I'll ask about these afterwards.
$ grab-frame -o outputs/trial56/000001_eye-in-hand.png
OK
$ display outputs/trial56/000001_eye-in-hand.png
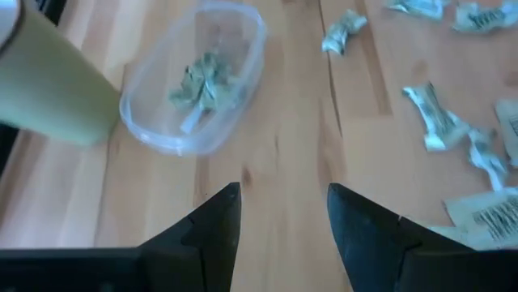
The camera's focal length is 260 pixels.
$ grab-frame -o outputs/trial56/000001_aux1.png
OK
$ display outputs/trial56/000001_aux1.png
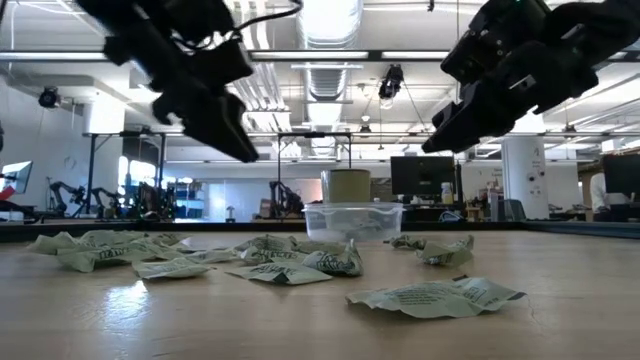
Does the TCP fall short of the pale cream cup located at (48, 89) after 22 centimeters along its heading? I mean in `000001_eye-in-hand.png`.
no
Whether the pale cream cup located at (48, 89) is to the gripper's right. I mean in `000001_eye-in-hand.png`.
no
